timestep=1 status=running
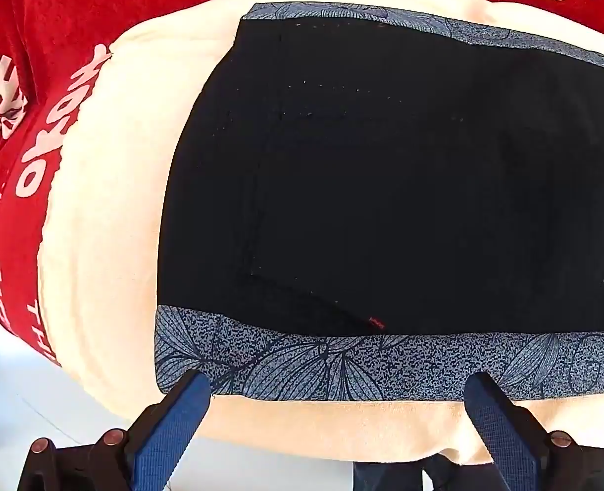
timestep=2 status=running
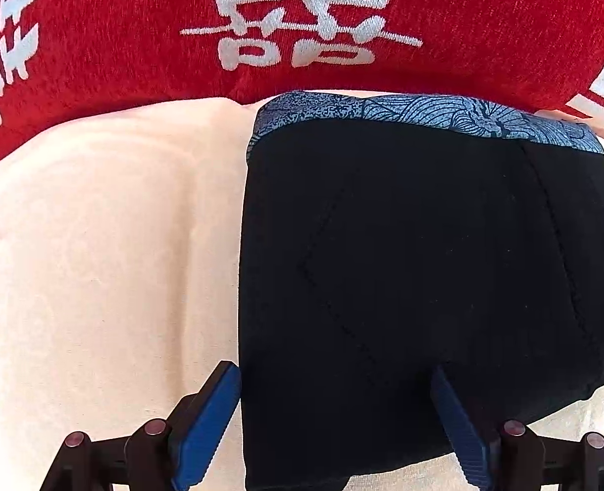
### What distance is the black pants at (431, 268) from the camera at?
Around 4.7 in.

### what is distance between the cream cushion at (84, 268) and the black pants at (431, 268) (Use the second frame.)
Around 9.6 in.

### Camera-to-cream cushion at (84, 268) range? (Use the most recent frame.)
Around 7.9 in.

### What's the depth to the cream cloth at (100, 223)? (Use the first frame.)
Around 9.8 in.

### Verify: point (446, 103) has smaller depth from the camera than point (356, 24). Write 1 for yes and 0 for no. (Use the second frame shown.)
1

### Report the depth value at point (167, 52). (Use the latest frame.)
Around 8.2 in.

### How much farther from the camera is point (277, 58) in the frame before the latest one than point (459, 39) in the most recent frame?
2.2 in.

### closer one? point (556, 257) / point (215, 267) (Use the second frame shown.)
Point (556, 257).

